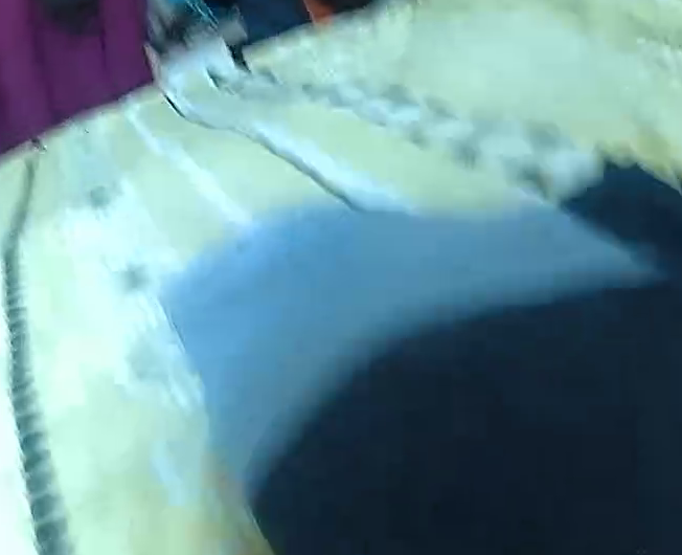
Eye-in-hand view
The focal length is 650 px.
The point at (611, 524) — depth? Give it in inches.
The depth is 5.6 inches.
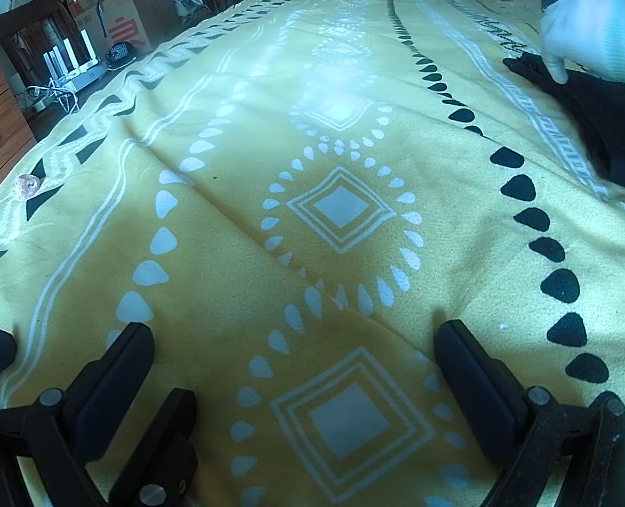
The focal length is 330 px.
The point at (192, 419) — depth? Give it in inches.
The depth is 3.7 inches.
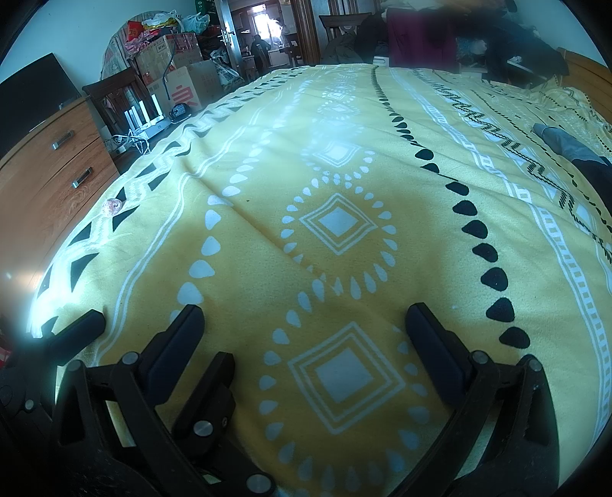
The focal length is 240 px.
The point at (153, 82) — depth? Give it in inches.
The depth is 76.4 inches.
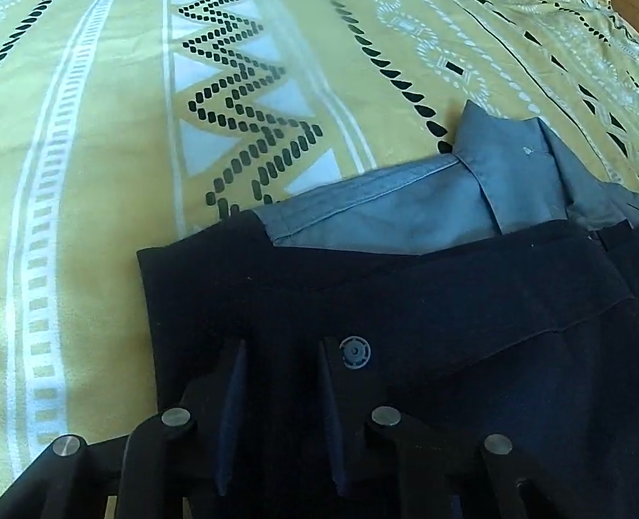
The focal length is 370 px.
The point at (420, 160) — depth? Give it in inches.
The depth is 7.9 inches.
